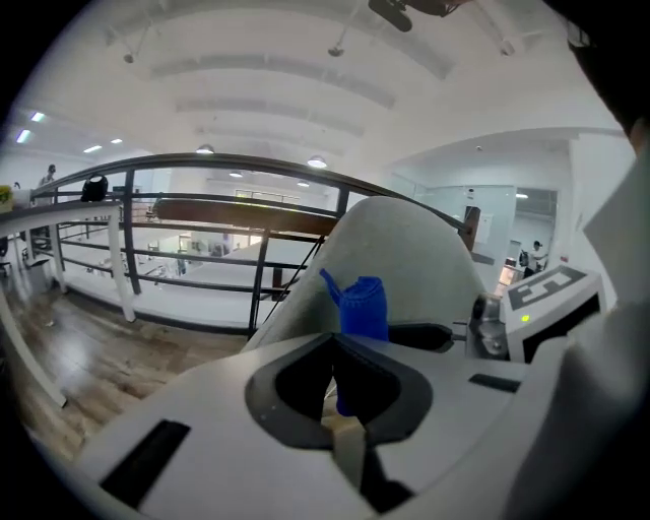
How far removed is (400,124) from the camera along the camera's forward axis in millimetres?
2324

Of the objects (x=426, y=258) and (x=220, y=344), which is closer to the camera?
(x=426, y=258)

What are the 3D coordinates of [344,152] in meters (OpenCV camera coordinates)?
(0.585, -3.750, 4.798)

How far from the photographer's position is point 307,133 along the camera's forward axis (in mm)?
3979

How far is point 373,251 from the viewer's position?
0.644ft

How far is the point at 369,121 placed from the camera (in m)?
3.24

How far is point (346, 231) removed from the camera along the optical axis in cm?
19.0

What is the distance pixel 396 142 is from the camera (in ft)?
8.16

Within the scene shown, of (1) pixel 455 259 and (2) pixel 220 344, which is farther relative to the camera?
(2) pixel 220 344

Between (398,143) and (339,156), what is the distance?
10.427ft

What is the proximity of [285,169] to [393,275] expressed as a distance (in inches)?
31.43

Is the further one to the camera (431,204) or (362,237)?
(431,204)

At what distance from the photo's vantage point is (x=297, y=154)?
512.7 cm

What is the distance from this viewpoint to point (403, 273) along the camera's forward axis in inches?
8.29

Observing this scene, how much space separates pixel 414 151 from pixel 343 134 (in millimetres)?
2851

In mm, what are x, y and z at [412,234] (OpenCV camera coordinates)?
(135, -39, 226)

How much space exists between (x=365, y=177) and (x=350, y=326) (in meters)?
4.52

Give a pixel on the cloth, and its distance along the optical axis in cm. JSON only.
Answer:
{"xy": [358, 306], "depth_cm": 12.4}
